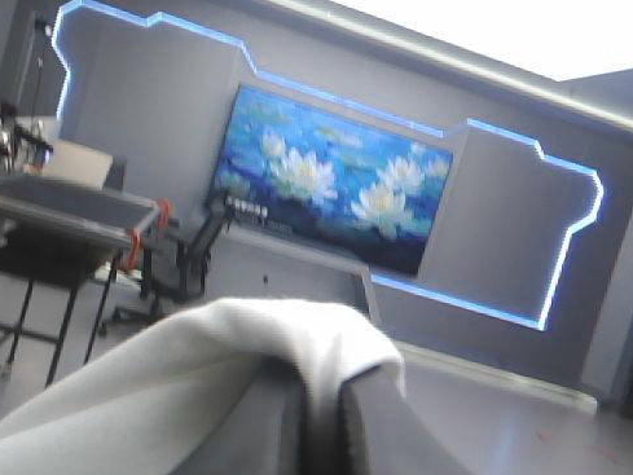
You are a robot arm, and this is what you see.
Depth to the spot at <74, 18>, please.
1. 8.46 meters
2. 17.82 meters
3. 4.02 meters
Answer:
3.
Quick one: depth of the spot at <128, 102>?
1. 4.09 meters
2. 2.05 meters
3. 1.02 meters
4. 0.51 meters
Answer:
1.
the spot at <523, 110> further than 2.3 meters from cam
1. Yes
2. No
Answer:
1.
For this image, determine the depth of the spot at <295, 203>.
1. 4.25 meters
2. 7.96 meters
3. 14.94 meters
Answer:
1.
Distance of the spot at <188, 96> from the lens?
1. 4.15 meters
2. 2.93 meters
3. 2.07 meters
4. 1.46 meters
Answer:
1.
